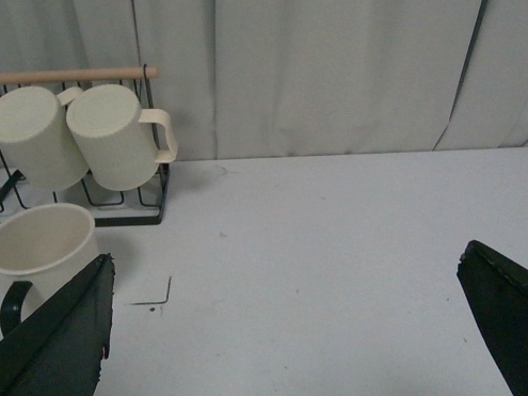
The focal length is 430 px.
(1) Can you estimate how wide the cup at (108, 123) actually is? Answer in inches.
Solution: Approx. 3.8 inches.
